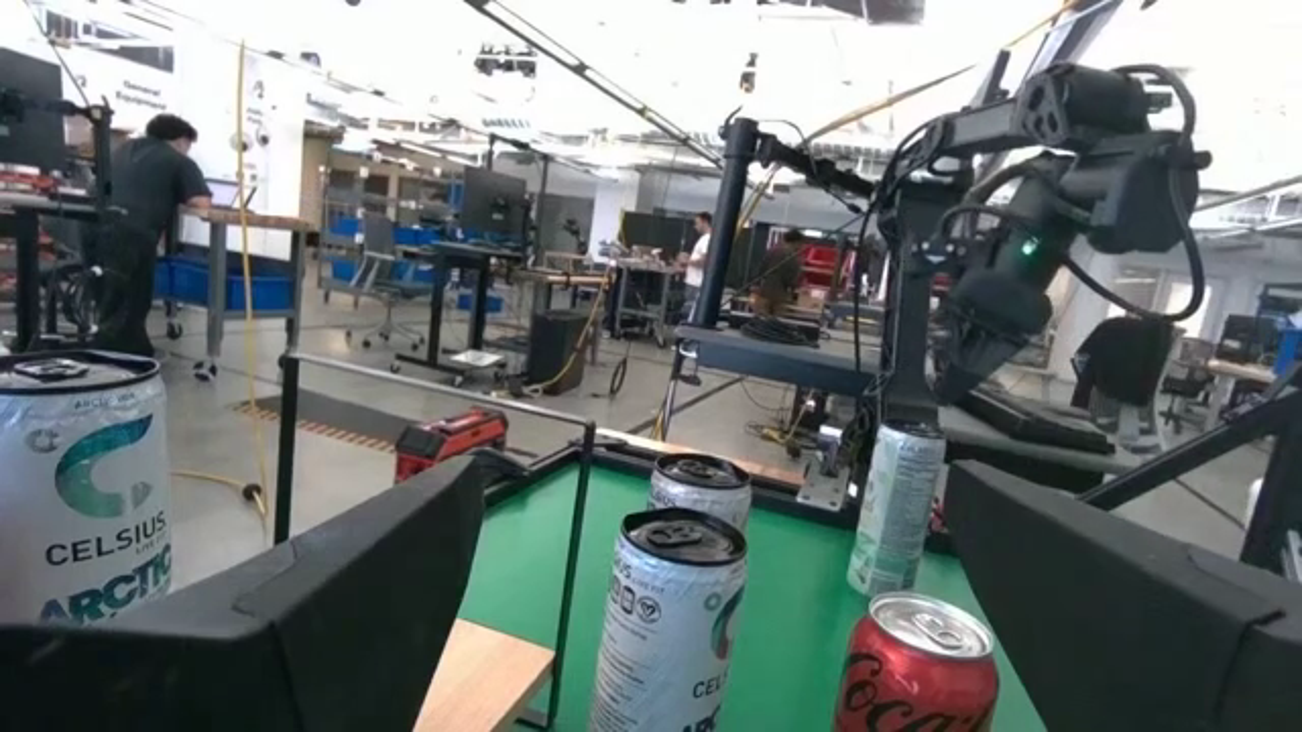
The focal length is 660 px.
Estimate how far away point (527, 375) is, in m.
4.698
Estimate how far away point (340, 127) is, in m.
5.128
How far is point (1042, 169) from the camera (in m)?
0.505
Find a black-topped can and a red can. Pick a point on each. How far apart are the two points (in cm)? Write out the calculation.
Black-topped can: pixel (680, 550), depth ≈ 26.5 cm
Red can: pixel (920, 678), depth ≈ 27.6 cm
Offset across the image ≈ 11.7 cm
Depth offset = 27.6 - 26.5 = 1.1 cm
Straight-line distance = √(offset across the image² + depth offset²) = √(11.7² + 1.1²) = 11.8 cm
